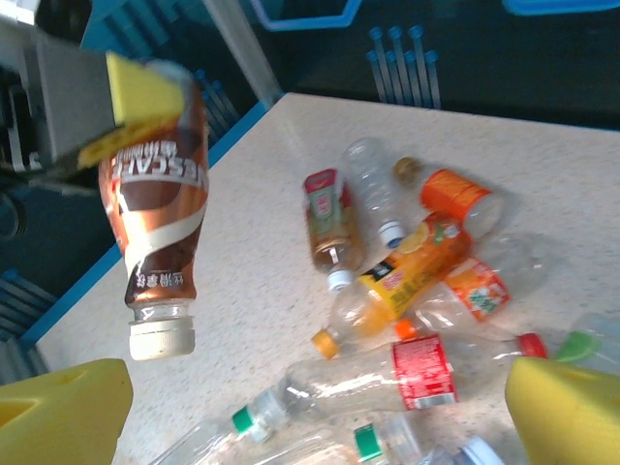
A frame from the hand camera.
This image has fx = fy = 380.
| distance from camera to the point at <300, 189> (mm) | 633 |
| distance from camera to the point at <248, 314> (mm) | 513 |
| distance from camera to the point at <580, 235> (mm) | 407 |
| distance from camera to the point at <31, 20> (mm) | 207 |
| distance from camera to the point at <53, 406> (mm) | 68 |
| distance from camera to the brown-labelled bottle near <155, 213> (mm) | 199 |
